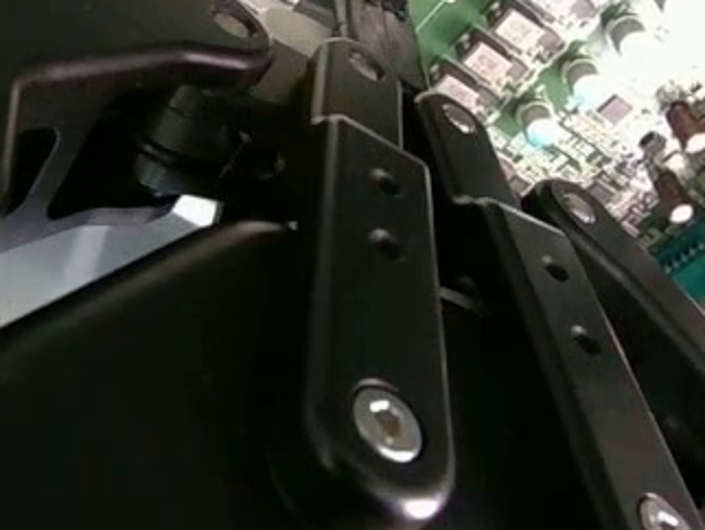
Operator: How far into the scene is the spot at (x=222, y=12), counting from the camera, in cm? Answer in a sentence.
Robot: The range from the camera to the spot at (x=222, y=12) is 11.8 cm.
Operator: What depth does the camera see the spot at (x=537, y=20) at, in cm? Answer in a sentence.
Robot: As far as I can tell, the spot at (x=537, y=20) is 19.5 cm from the camera.
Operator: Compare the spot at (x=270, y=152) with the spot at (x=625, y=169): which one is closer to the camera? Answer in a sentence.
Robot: In the depth comparison of the spot at (x=270, y=152) and the spot at (x=625, y=169), the closer one is the spot at (x=270, y=152).
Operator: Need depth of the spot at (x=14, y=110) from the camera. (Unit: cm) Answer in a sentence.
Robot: The scene depth at the spot at (x=14, y=110) is 8.1 cm.
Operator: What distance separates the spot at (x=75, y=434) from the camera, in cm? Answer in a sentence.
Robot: The spot at (x=75, y=434) has a depth from the camera of 6.4 cm.
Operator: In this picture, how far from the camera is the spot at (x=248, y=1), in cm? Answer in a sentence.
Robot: From where the picture was taken, the spot at (x=248, y=1) is about 19.5 cm away.
